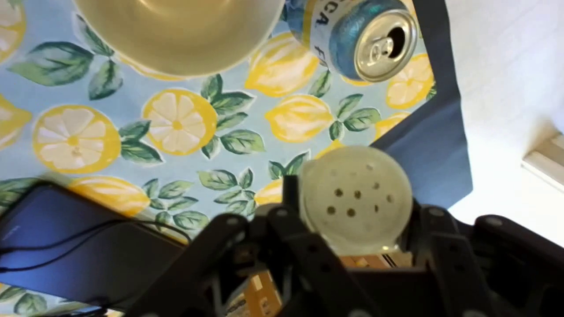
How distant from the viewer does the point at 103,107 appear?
0.31 metres

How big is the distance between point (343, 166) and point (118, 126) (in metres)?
0.27

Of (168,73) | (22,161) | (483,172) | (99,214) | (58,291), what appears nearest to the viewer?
(168,73)

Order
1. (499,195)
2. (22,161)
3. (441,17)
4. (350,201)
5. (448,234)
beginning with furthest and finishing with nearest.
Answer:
(499,195) → (441,17) → (22,161) → (350,201) → (448,234)

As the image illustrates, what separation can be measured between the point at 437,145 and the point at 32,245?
183.0cm

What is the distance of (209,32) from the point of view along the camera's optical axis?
0.28m

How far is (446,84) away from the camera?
1546 mm

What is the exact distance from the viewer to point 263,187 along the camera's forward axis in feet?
1.45

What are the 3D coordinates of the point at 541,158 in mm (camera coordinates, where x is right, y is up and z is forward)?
(1715, 4, 2150)

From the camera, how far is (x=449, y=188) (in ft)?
6.86

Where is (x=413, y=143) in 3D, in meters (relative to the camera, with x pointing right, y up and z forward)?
(0.690, 0.080, 1.704)

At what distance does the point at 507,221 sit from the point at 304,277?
82 mm

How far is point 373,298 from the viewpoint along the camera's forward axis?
86mm

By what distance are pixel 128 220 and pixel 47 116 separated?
15.0cm

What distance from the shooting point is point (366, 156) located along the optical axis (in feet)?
0.45

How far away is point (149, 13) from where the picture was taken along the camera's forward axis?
0.26 metres

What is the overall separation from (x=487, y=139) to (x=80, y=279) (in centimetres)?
214.2

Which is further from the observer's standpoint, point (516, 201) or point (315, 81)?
point (516, 201)

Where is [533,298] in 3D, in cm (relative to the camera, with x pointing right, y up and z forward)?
(8.0, -4.5, 10.3)

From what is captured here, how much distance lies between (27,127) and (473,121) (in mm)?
1968

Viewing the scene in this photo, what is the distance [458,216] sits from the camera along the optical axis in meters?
2.37

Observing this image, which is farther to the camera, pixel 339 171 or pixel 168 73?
pixel 168 73

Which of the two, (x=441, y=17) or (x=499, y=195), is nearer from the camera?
(x=441, y=17)
